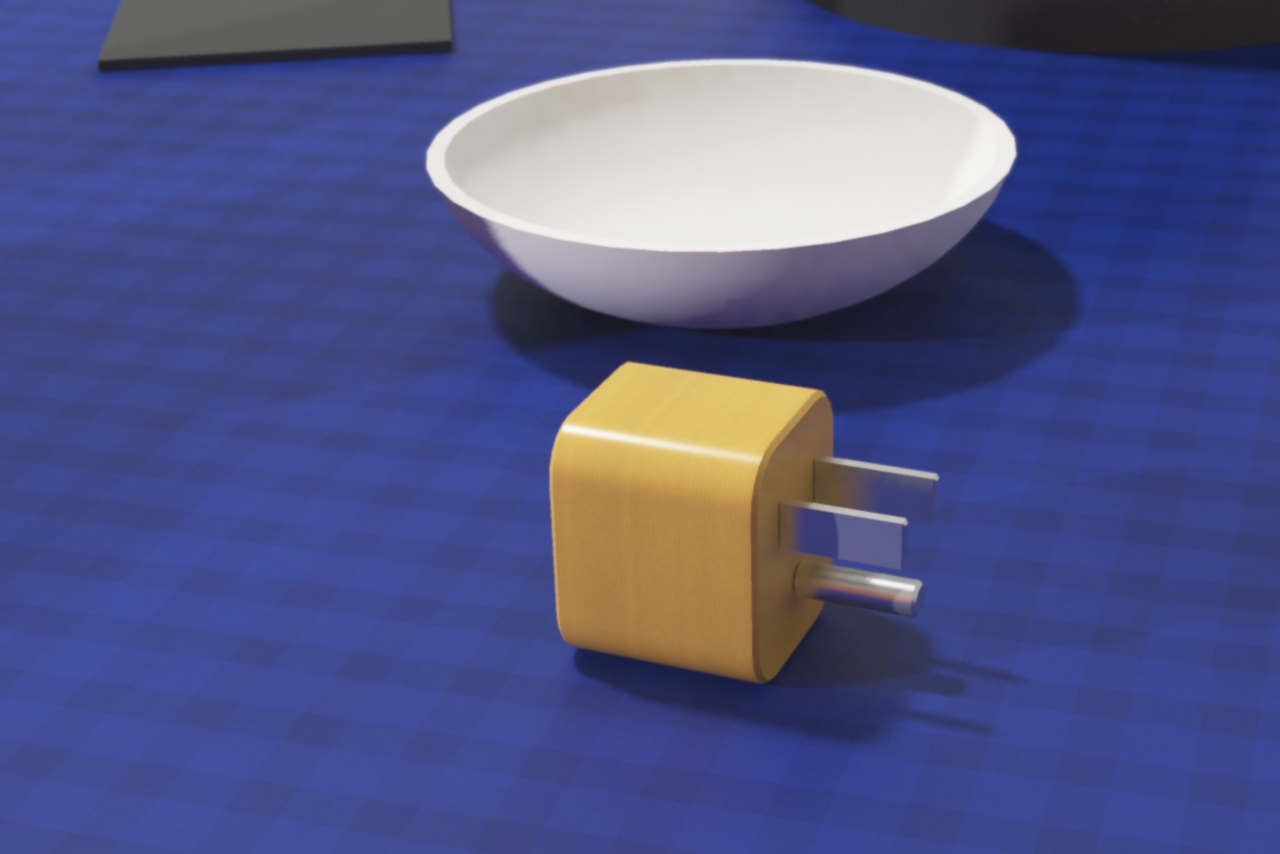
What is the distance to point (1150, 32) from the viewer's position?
1.762 ft

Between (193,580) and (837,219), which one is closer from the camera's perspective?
(193,580)

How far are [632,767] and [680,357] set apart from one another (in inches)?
4.77

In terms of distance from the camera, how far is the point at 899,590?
11.60 inches

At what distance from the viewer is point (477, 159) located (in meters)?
0.428

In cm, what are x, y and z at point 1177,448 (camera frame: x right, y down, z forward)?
(8.1, 0.3, 35.6)

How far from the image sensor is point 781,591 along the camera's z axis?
0.297m

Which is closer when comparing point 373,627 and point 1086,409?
point 373,627

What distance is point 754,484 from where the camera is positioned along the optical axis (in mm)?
283

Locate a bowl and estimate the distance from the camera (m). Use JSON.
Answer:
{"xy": [721, 186], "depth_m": 0.450}

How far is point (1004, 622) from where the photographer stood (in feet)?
1.021

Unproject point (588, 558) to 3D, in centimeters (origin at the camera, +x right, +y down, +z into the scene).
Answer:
(-0.6, 1.6, 29.6)

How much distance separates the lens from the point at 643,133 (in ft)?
1.488

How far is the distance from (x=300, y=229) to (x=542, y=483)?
0.399 feet

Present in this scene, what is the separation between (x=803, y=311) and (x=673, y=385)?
88mm

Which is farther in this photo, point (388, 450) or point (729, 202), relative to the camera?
point (729, 202)

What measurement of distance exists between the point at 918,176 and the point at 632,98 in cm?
5.9

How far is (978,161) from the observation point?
0.417 meters
